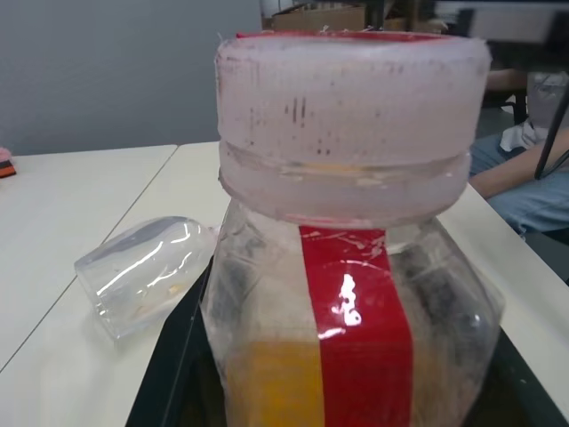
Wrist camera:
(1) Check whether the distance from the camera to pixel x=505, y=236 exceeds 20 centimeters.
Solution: yep
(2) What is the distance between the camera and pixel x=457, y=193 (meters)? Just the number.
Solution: 0.067
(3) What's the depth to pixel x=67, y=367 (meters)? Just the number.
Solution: 0.230
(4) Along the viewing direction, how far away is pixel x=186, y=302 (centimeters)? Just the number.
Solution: 7.1
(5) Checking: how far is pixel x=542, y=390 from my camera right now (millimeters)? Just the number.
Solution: 62
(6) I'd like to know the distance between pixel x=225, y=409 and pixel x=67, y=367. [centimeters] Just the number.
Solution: 22.1
